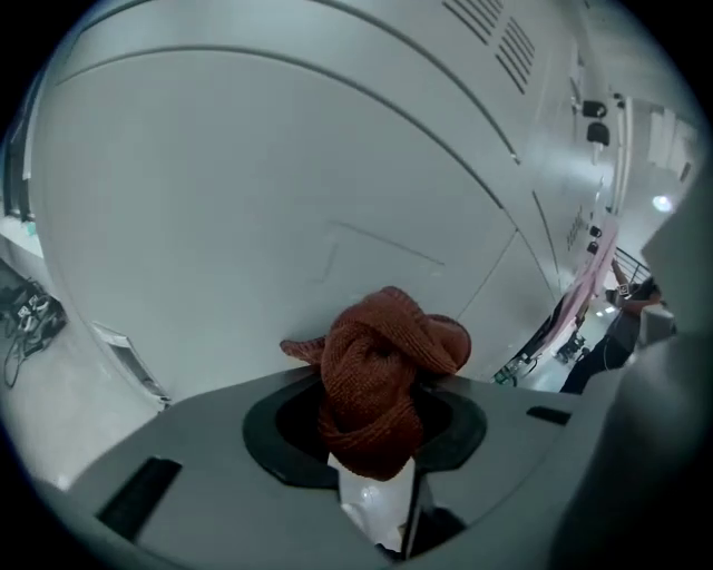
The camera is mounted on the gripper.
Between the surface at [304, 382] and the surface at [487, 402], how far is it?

~7.6 centimetres

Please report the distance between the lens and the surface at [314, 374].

~7.7 centimetres

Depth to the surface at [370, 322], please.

~6.9 centimetres

